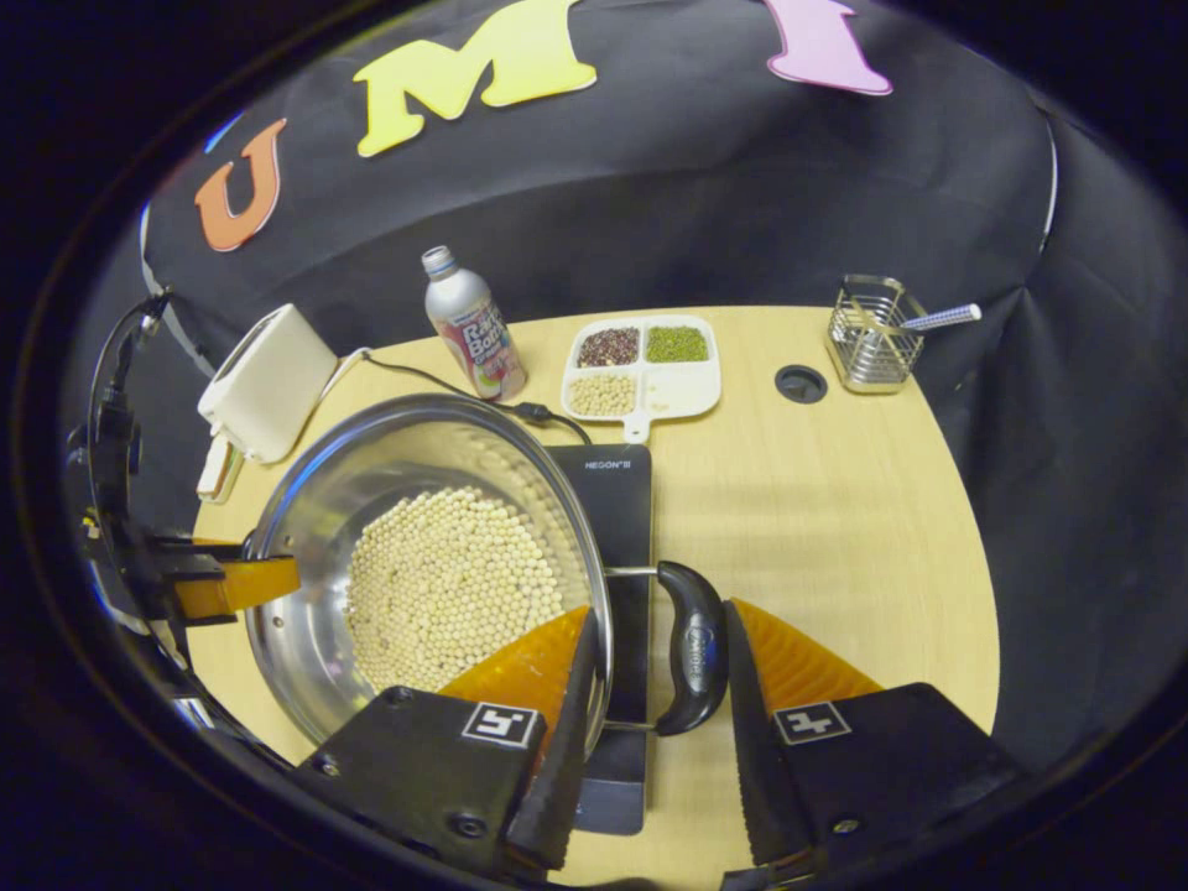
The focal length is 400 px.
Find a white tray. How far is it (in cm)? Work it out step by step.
Location: (675, 385)
Edge pixels: (560, 385), (720, 372)
Apparent size = √((720 − 560)² + (385 − 372)²) = 161 px
True size ≈ 16.5 cm
Depth = focal length × true size ÷ apparent size = 400 × 16.5 ÷ 161 = 41.0 cm
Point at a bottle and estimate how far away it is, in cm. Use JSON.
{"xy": [459, 307], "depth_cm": 31.1}
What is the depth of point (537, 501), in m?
0.20
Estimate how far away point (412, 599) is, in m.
0.20
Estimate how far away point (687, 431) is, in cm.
36.5
